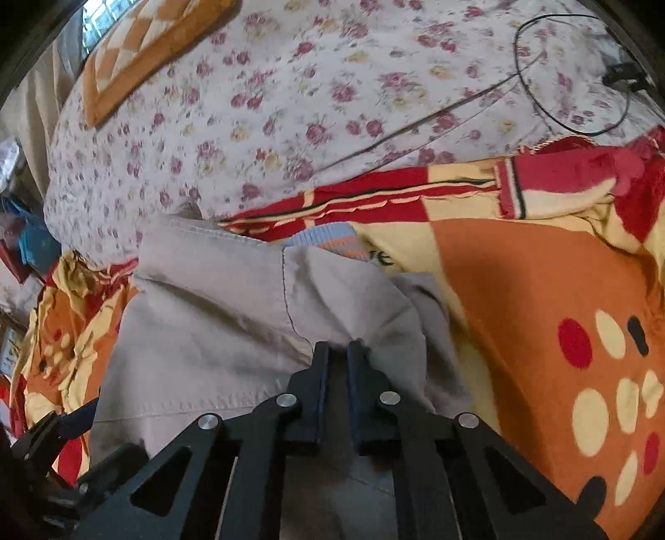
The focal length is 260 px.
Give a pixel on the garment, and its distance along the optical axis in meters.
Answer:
[207, 315], 0.131 meters

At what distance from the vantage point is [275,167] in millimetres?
285

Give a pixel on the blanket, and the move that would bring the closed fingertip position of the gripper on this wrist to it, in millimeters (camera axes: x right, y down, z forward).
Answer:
(540, 290), offset (140, -32, 7)

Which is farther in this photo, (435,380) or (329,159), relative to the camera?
(329,159)

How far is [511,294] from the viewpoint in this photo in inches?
5.63

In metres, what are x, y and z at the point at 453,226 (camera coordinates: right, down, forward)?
(0.101, -0.050, 0.202)

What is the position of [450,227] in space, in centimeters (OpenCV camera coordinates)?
(9.8, -4.9, 20.2)

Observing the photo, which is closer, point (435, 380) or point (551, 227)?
point (435, 380)

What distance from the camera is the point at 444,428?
0.216 ft

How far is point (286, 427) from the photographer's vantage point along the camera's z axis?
6.9 centimetres

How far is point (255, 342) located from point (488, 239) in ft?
0.617

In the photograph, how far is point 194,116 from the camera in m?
0.272

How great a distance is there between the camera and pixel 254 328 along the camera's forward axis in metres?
0.131

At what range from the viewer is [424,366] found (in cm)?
10.0

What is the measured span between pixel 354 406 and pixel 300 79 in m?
0.339

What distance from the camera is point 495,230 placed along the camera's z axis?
184mm

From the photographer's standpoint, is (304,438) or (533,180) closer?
(304,438)

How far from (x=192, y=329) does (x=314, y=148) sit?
0.238 meters

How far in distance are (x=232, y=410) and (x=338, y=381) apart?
2.06 inches

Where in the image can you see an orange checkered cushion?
(141,54)
